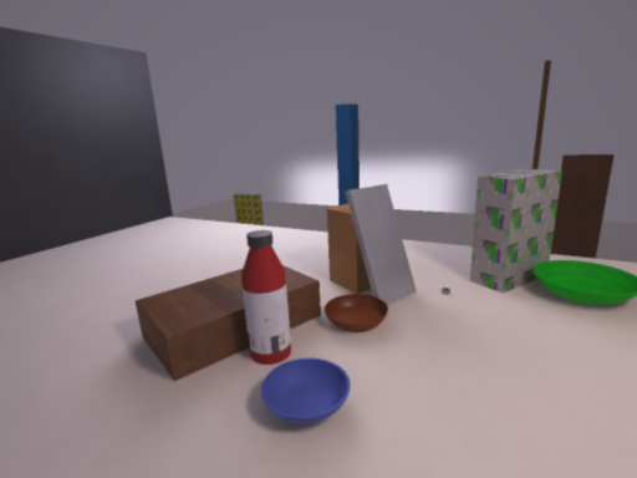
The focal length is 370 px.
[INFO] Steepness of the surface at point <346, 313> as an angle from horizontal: 2°
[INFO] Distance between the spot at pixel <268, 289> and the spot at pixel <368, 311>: 0.193 metres
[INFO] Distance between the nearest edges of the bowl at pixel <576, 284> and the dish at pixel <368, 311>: 0.249 metres
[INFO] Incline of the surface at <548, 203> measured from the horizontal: 90°
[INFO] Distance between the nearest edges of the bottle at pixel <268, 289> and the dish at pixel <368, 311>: 0.064 metres
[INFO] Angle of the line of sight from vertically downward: 74°
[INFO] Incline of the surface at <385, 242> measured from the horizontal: 69°
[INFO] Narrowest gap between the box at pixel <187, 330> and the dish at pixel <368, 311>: 0.009 metres
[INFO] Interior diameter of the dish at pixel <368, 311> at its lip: 0.089 metres
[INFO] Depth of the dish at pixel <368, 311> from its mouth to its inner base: 0.016 metres
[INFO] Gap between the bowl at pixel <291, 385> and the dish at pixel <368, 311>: 0.088 metres
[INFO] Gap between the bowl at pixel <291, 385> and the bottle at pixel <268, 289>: 0.036 metres
